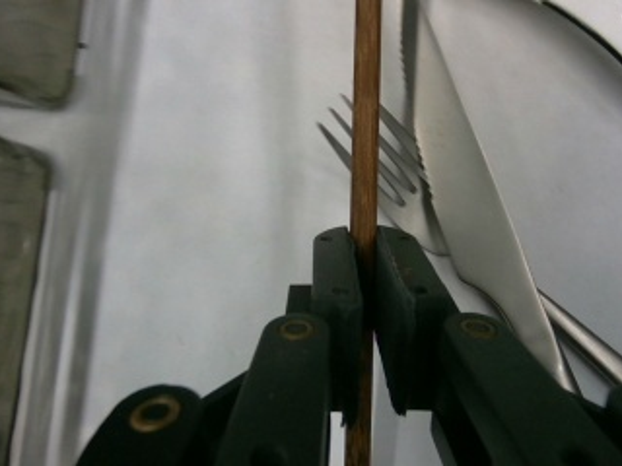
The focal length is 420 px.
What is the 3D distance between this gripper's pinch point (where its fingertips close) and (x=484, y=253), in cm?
4.3

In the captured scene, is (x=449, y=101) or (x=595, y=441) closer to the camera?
(x=595, y=441)

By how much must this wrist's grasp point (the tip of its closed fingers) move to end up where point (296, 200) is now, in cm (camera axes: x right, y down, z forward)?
(-1.9, -1.8, 3.2)

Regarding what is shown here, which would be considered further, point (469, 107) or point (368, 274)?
point (469, 107)

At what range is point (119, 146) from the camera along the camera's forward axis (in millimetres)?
153

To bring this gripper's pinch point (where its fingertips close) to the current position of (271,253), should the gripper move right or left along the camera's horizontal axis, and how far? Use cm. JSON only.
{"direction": "left", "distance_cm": 2.8}

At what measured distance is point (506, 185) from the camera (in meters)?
0.135

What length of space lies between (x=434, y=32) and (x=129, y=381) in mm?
160

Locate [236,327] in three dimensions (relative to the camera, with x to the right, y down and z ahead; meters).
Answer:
(-0.025, 0.032, 0.144)

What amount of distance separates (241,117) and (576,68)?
0.371 ft

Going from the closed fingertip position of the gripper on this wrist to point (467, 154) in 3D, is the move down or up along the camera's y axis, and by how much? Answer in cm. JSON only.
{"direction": "up", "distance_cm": 3.2}

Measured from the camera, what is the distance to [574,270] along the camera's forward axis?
0.131m

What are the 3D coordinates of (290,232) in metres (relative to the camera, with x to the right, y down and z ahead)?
(-0.007, 0.000, 0.144)

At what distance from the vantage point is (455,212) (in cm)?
13.1

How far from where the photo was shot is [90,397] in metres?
0.149

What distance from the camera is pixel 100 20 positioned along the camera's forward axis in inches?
6.17

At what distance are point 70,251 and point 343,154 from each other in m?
0.104

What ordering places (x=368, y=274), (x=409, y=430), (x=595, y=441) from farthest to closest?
1. (x=409, y=430)
2. (x=368, y=274)
3. (x=595, y=441)

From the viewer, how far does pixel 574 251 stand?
0.431 feet

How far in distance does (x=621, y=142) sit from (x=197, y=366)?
0.158 meters

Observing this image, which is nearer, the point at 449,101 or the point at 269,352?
the point at 269,352

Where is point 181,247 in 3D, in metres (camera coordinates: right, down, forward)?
(-0.045, 0.005, 0.148)

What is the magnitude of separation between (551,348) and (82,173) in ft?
0.553

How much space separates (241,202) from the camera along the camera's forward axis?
14.6 cm

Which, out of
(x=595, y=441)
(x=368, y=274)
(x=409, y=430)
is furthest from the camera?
(x=409, y=430)

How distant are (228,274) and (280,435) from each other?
0.101 metres

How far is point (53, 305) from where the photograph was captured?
0.154 meters
